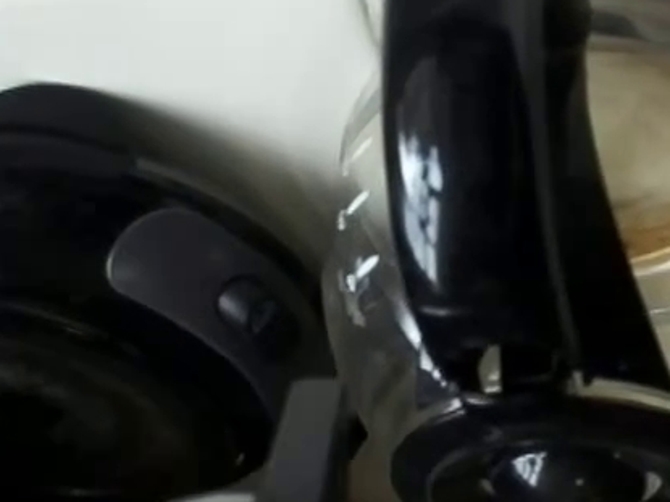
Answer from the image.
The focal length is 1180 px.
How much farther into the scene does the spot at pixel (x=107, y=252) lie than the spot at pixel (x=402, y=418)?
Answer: 6.3 cm
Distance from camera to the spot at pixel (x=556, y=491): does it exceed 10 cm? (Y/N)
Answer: Y
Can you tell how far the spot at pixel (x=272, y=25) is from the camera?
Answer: 27.9 cm
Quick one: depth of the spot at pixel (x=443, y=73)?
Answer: 18.2 cm
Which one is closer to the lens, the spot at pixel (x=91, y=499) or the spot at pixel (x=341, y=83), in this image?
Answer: the spot at pixel (x=341, y=83)
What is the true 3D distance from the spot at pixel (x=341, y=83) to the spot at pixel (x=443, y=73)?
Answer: 11.0 cm
